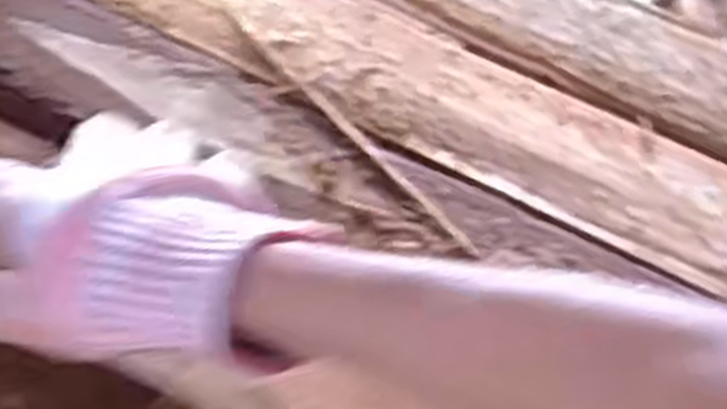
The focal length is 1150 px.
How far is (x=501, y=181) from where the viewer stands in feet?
1.70

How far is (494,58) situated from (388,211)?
0.12m

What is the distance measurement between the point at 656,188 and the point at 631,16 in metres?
0.12

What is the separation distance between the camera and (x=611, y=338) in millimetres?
338

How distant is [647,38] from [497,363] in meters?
0.28

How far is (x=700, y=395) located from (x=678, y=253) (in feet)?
0.57

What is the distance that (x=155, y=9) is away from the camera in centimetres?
60.6

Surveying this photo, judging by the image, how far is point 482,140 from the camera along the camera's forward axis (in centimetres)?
53.8

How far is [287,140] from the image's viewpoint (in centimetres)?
54.3

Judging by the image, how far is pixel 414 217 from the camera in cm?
50.7

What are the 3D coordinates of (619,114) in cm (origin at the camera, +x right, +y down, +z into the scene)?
(12.4, -4.4, 54.9)

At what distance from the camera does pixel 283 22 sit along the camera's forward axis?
59.1 cm

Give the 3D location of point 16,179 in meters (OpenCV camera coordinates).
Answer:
(-0.130, -0.009, 0.444)

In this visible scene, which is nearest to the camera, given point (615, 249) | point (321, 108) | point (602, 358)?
point (602, 358)

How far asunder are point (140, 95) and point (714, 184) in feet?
0.91

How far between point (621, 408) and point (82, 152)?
24.3cm

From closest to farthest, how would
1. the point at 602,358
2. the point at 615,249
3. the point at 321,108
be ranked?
the point at 602,358
the point at 615,249
the point at 321,108

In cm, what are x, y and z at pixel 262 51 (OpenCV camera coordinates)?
(-4.9, -7.6, 58.1)

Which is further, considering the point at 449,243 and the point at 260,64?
the point at 260,64

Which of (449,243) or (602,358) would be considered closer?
(602,358)

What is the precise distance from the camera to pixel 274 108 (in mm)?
557

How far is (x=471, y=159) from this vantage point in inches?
20.84

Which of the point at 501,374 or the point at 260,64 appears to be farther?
the point at 260,64
